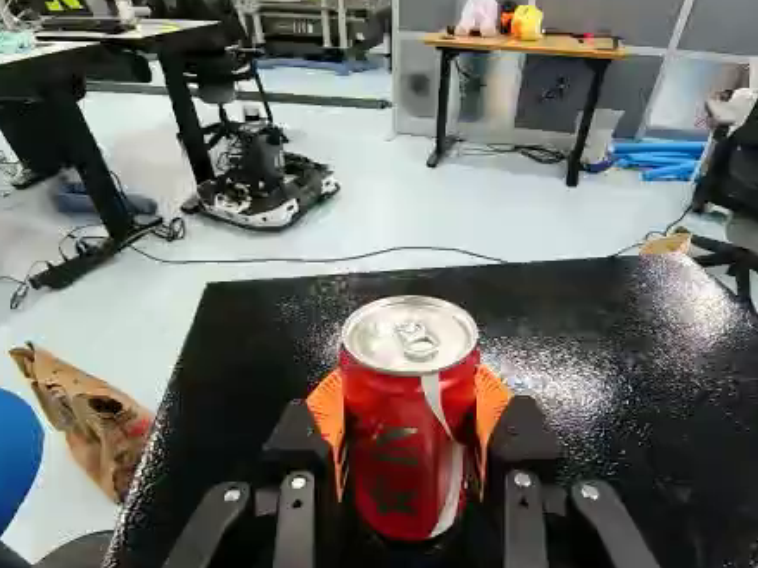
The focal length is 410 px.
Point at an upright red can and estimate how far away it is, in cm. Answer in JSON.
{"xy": [406, 420], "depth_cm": 16.0}
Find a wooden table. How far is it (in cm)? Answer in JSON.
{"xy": [522, 45], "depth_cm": 209.7}
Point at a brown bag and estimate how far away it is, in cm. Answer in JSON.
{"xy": [90, 413], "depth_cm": 84.7}
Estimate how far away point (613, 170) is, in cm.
266.6
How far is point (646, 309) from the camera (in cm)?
35.3
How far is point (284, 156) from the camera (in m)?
2.235
